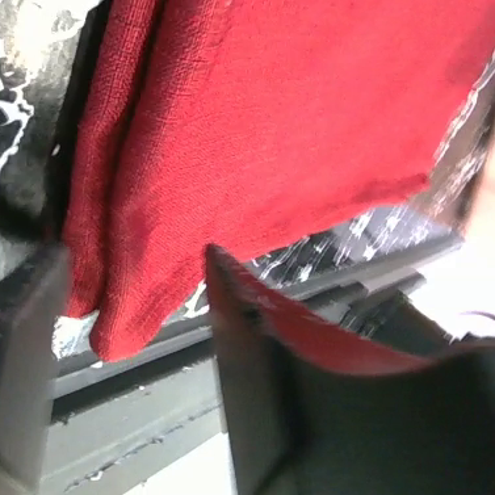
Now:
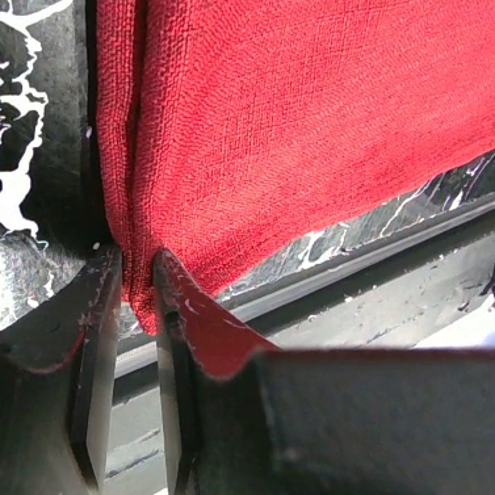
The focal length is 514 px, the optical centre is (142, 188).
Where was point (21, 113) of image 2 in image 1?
[8, 120]
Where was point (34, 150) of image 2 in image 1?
[9, 157]
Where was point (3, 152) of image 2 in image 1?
out of view
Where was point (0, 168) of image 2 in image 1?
out of view
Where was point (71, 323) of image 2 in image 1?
on the gripper
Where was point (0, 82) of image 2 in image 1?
[1, 87]
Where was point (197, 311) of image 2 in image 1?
on the gripper
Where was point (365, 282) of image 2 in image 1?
hidden
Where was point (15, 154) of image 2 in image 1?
out of view
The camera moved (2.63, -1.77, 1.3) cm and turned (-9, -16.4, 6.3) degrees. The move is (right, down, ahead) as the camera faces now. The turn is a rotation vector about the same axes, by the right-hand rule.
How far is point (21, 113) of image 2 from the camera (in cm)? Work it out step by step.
Same point in image 1: (8, 120)
Lens distortion: small
With the camera's turn undone = (8, 120) rotated by (9, 16.4, -6.3) degrees = (145, 46)
Parallax in x = 145 − 21 = 124 px
Pixels from centre = 145 − 142 = 3 px
Depth = (focal length × move right − pixels from centre × move ahead) ÷ parallax = (514 × 2.63 − 3 × 1.3) ÷ 124 = (1351.82 − 3.9) ÷ 124 = 1347.92 ÷ 124 = 10.9 cm
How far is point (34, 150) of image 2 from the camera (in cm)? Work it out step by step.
Same point in image 1: (9, 157)
Lens distortion: small
With the camera's turn undone = (9, 157) rotated by (9, 16.4, -6.3) degrees = (151, 83)
Parallax in x = 151 − 34 = 117 px
Pixels from centre = 151 − 142 = 9 px
Depth = (focal length × move right − pixels from centre × move ahead) ÷ parallax = (514 × 2.63 − 9 × 1.3) ÷ 117 = (1351.82 − 11.7) ÷ 117 = 1340.12 ÷ 117 = 11.5 cm
